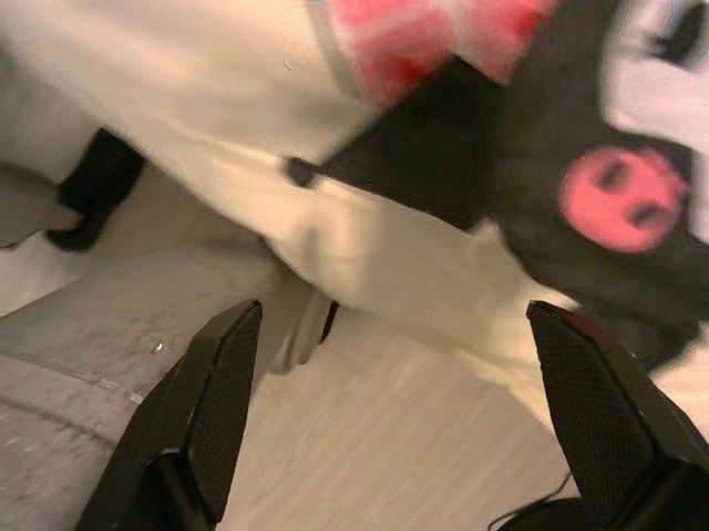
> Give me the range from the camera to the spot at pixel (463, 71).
Around 0.136 m.
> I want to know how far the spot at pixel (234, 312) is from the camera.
0.102 m.
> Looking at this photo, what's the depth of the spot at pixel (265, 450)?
It's about 0.656 m away.
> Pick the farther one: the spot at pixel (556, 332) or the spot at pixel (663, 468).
The spot at pixel (556, 332) is deeper.
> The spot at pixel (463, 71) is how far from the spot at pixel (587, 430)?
That's roughly 0.104 m.
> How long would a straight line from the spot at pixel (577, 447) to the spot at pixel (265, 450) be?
Around 0.643 m, point to point.
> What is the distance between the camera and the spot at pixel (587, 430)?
It's 0.083 m away.
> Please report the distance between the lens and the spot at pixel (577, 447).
It's roughly 0.086 m from the lens.
